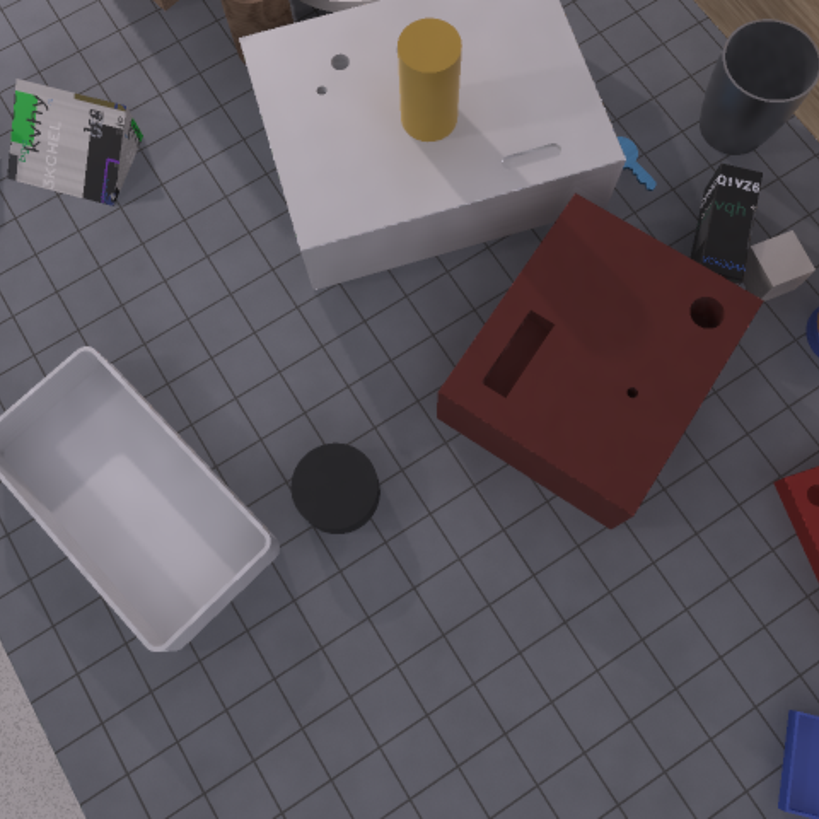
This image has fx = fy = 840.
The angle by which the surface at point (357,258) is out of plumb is 0 degrees.
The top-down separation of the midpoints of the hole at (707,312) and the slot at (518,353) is 11 centimetres.
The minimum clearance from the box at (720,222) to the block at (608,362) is 1 centimetre.
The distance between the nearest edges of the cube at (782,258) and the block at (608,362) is 3 centimetres.
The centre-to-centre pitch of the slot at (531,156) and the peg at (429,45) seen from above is 7 centimetres.
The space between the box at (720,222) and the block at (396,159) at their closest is 6 centimetres.
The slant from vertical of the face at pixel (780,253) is 90 degrees.
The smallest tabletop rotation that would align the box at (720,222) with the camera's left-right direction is 74 degrees.
